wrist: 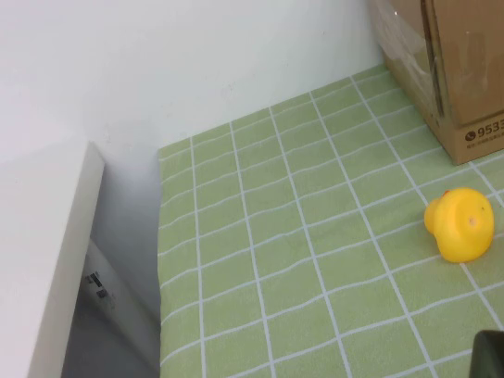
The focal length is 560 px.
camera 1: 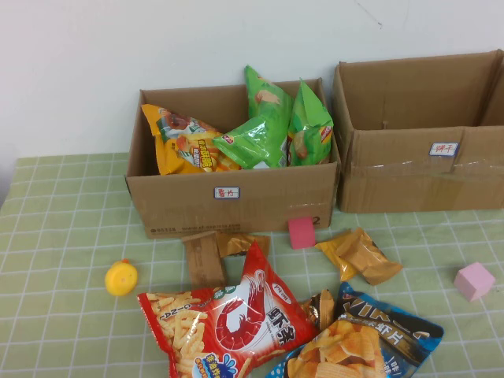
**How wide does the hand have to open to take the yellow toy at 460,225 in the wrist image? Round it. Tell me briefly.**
The width of the yellow toy at 460,225 in the wrist image is 4 cm.

